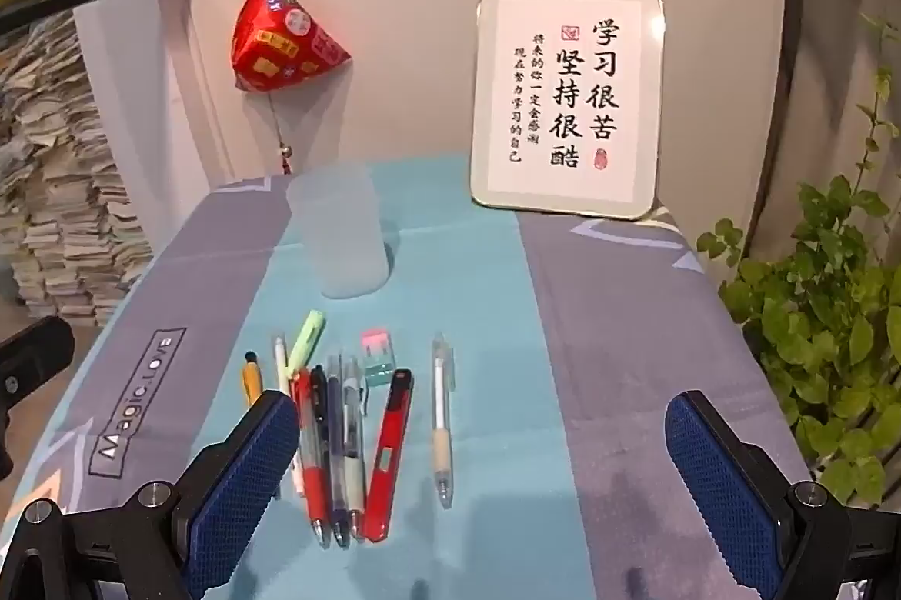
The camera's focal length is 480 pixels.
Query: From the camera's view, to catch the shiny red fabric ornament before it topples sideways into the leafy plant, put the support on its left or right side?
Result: right
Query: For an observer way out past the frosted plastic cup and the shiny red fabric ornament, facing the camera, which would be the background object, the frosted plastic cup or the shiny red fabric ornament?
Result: the frosted plastic cup
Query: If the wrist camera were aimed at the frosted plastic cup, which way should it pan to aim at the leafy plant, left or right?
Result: right
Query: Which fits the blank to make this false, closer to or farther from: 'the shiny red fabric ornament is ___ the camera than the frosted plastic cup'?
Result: closer to
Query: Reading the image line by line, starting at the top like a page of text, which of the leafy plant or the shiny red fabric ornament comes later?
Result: the leafy plant
